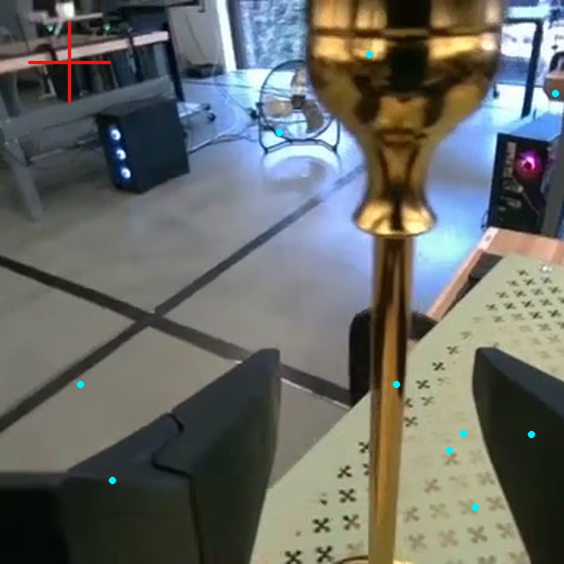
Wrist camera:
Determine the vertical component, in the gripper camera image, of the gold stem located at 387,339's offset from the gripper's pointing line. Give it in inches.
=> Up: 0.7 inches
